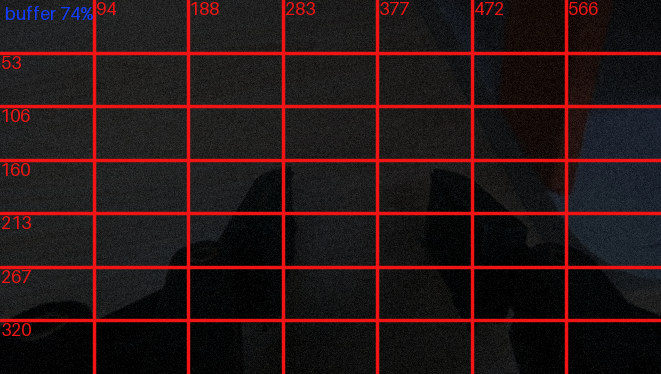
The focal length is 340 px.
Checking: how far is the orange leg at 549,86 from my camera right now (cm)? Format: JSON {"answer_cm": 9.8}
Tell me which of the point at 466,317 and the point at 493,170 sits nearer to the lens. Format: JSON {"answer": "point at 466,317"}
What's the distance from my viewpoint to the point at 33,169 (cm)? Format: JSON {"answer_cm": 12.1}
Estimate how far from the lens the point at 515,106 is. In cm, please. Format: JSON {"answer_cm": 11.3}
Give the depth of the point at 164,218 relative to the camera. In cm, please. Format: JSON {"answer_cm": 11.2}
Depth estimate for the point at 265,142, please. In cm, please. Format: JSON {"answer_cm": 12.8}
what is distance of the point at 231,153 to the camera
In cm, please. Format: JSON {"answer_cm": 12.5}
